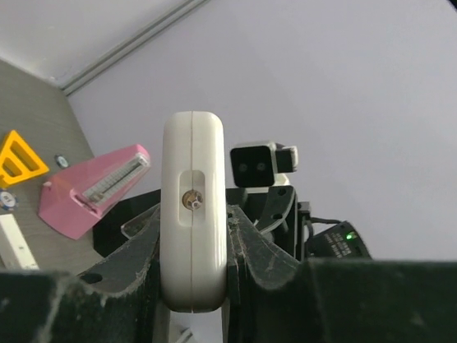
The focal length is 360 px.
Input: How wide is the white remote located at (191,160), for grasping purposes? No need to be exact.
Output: About 2cm.
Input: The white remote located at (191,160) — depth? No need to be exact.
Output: About 10cm.
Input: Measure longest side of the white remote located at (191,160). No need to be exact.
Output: About 6cm.
